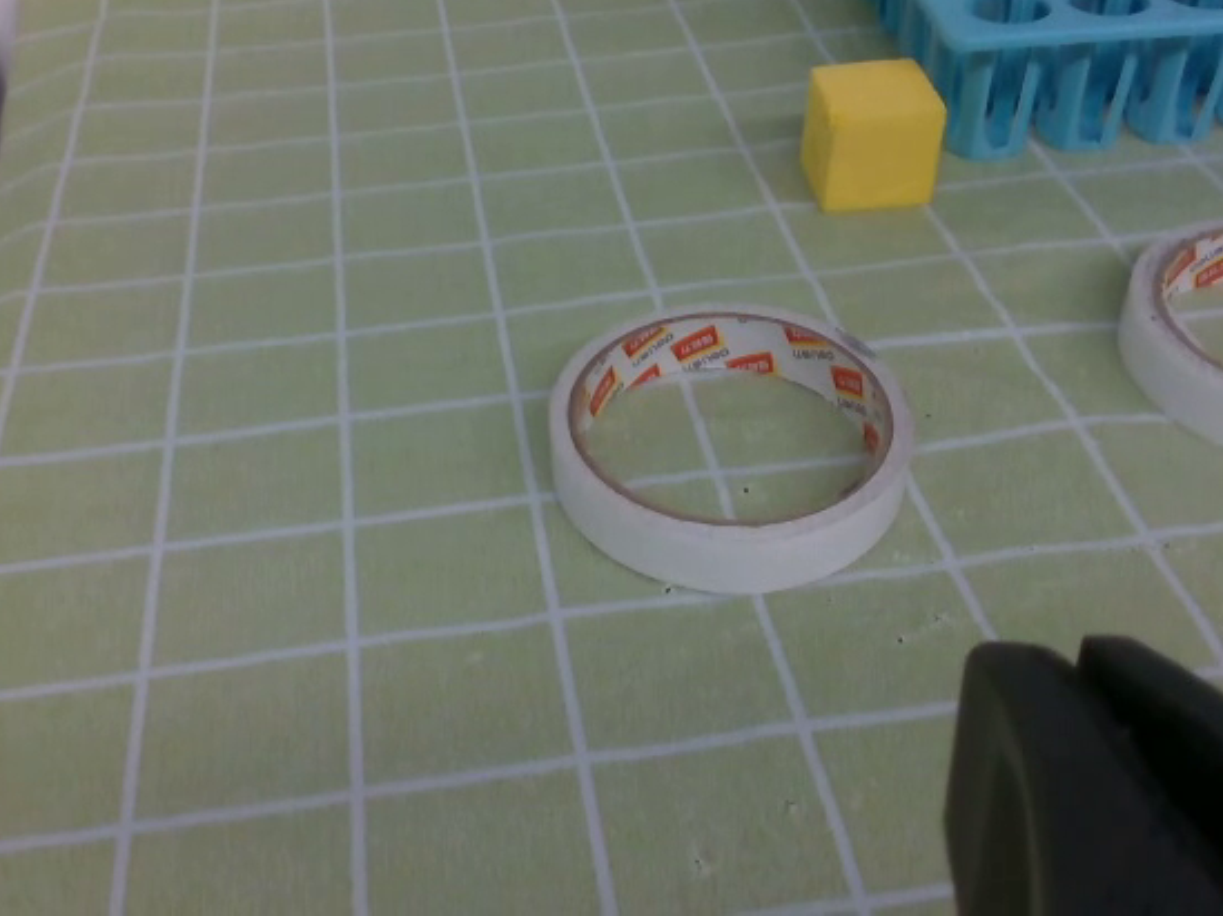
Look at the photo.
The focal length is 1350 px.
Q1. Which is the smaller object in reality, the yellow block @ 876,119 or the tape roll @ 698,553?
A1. The yellow block.

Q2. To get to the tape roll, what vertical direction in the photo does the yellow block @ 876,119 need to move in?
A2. Down.

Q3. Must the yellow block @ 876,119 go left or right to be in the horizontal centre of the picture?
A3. Left.

